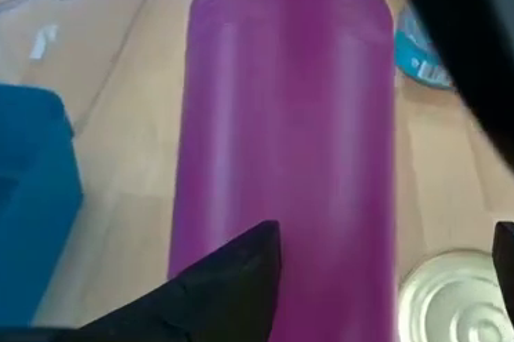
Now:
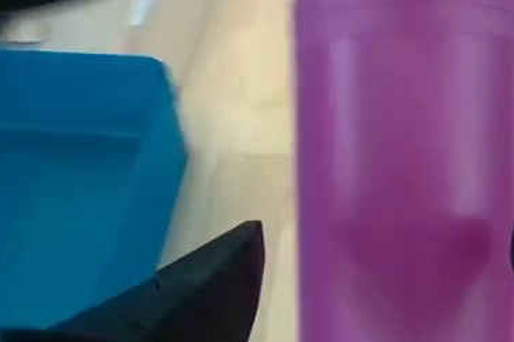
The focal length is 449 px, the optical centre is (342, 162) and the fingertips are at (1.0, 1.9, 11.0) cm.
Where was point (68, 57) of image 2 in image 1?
out of view
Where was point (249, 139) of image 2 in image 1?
[156, 183]
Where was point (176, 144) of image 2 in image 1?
[70, 179]
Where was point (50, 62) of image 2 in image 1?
out of view
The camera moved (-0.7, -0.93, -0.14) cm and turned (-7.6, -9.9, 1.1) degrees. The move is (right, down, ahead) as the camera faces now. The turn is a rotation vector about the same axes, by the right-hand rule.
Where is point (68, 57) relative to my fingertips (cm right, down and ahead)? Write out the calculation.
In image 1: out of view, so can't triangulate
Depth ≈ 24.9 cm
Right of the camera ≈ -15.4 cm
Down from the camera ≈ -5.9 cm
From the fingertips = (right, down, depth) - fingertips = (-15.4, -5.9, 24.9) - (1.0, 1.9, 11.0) = (-16.4, -7.8, 13.9) cm
Between the fingers? no
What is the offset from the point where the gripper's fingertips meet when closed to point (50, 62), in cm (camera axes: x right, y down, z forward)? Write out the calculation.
In image 1: out of view, so can't triangulate
Depth ≈ 25.2 cm
Right of the camera ≈ -16.6 cm
Down from the camera ≈ -5.7 cm
From the fingertips = (right, down, depth) - fingertips = (-16.6, -5.7, 25.2) - (1.0, 1.9, 11.0) = (-17.6, -7.6, 14.2) cm
Between the fingers? no
